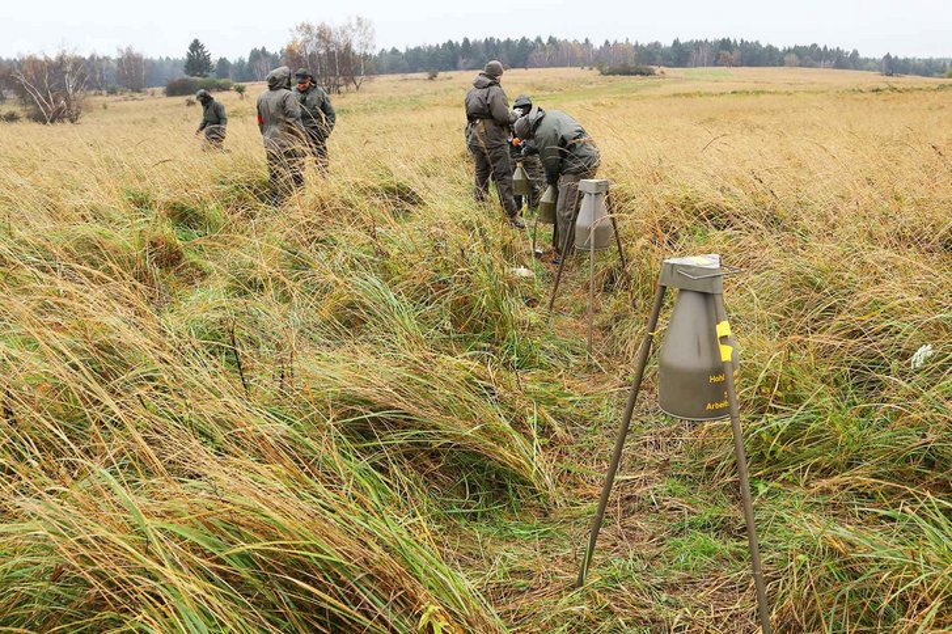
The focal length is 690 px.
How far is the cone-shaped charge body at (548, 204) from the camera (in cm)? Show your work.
Opposite edges: (548, 185), (546, 224)
Real span: about 34.1 cm
Span in the image = sqrt((548 - 546)^2 + (224 - 185)^2) = 39 px
Depth = focal length * real span / span in the image = 690 * 34.1 / 39 = 603.3 cm
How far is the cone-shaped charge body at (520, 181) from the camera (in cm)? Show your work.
Opposite edges: (520, 162), (522, 196)
Real span: about 36.2 cm
Span in the image = sqrt((522 - 520)^2 + (196 - 162)^2) = 34 px
Depth = focal length * real span / span in the image = 690 * 36.2 / 34 = 734.6 cm
